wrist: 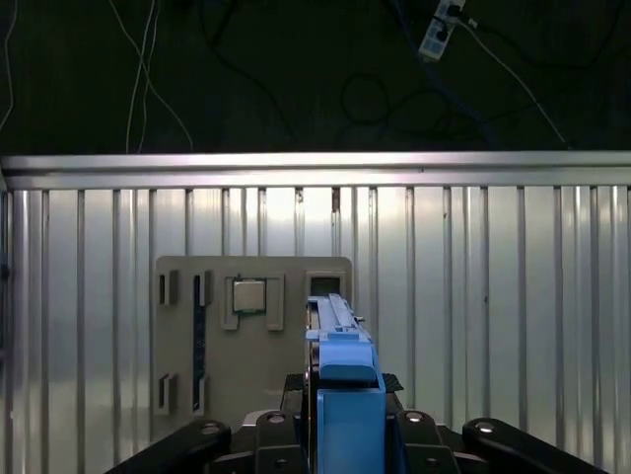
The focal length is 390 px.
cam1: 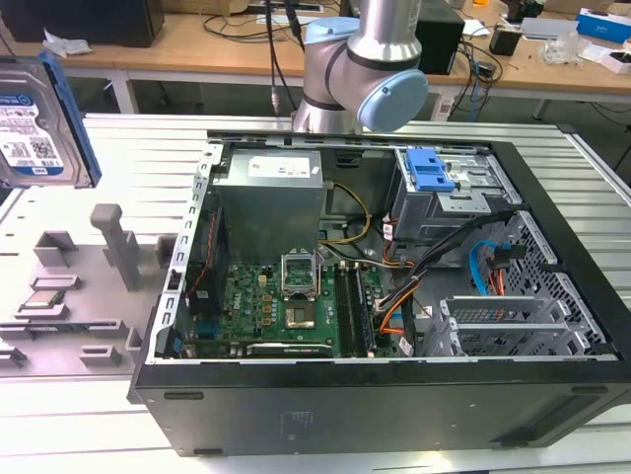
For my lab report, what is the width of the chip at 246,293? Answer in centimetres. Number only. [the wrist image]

3.3

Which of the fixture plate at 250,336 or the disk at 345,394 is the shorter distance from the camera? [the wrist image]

disk

